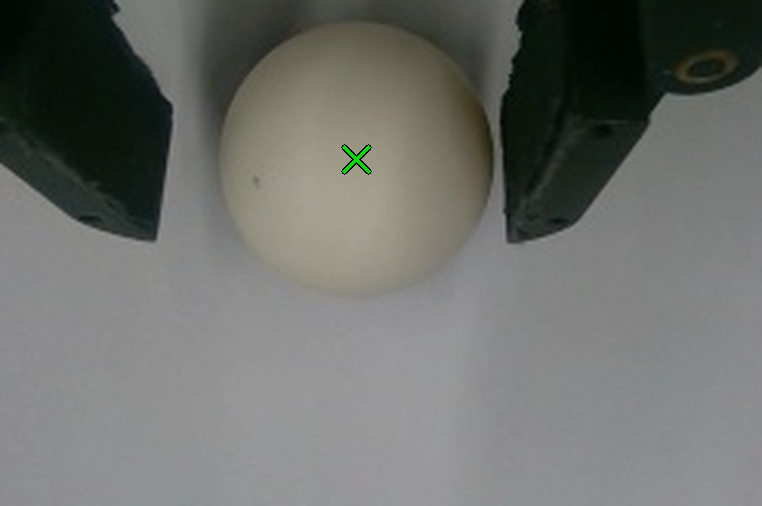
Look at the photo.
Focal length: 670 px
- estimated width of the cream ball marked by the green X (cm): 3.3
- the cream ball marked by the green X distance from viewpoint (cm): 7.5
